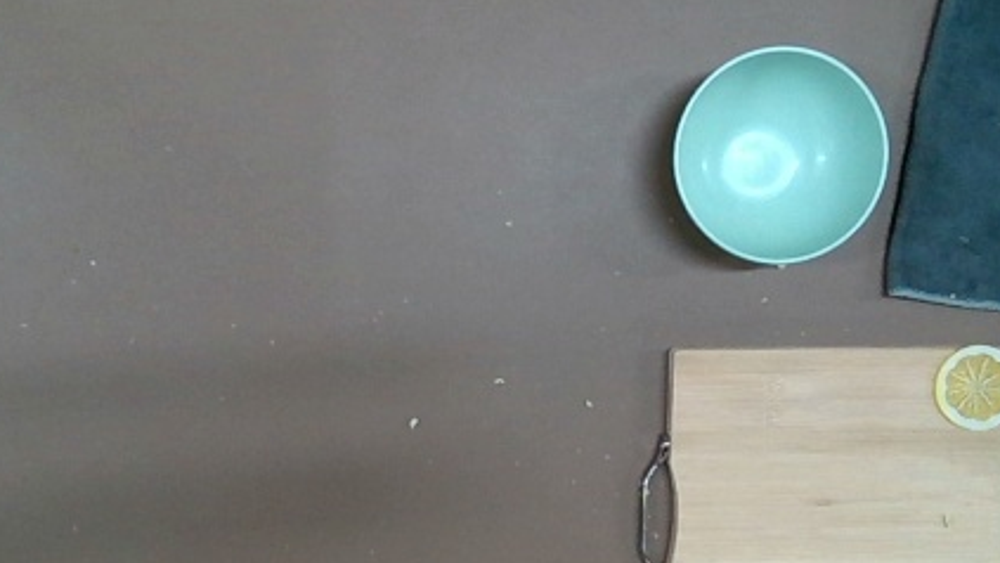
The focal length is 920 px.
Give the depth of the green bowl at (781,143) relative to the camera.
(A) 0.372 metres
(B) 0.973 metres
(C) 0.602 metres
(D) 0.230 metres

C

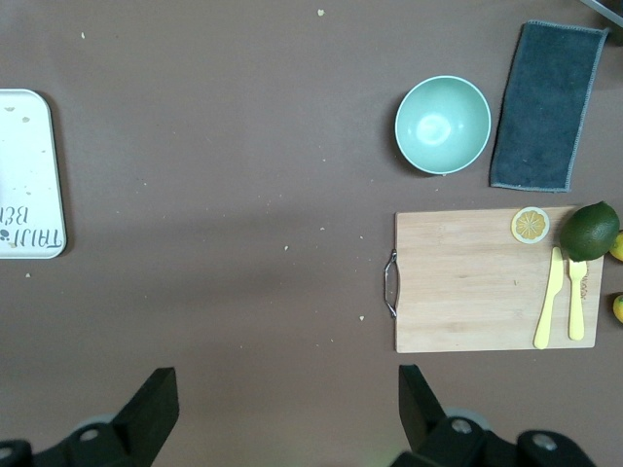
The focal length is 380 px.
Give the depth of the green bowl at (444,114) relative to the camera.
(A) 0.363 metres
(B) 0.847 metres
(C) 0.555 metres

C

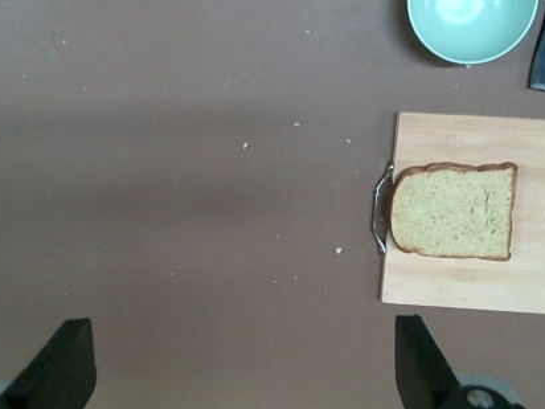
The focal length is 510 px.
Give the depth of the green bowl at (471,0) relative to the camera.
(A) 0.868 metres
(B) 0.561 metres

B

